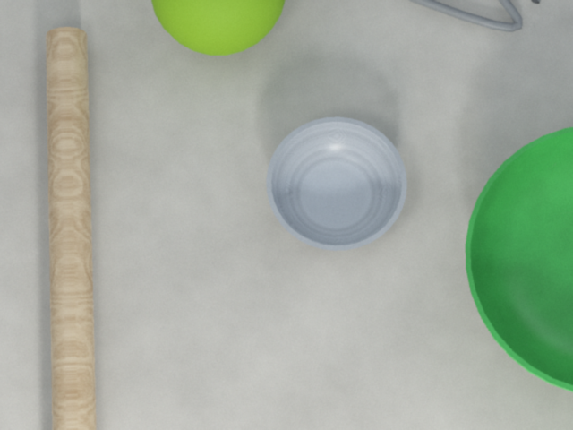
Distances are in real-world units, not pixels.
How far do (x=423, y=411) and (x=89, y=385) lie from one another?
19.3 centimetres

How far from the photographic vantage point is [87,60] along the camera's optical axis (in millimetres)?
1211

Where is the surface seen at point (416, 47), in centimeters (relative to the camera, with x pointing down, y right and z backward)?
(-10.3, 8.0, -123.1)

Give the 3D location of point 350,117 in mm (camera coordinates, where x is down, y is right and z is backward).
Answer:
(-59, 39, -1216)

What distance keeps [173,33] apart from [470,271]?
22.6cm

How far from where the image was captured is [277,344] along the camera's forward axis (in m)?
1.17

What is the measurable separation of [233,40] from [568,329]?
25.9 cm

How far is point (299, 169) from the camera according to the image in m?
1.20

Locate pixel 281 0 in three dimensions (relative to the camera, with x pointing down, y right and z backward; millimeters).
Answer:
(-127, -3, -1190)

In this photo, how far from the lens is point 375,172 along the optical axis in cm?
119.8

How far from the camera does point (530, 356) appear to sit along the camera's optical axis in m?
1.15

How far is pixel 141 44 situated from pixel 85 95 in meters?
0.06

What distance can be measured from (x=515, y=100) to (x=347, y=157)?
10.9 cm

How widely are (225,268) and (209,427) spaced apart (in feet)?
0.31

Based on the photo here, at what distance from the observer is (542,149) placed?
117.4 centimetres

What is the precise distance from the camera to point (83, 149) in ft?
3.90

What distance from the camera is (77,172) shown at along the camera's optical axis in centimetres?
117.9

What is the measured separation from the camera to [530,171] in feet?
3.88
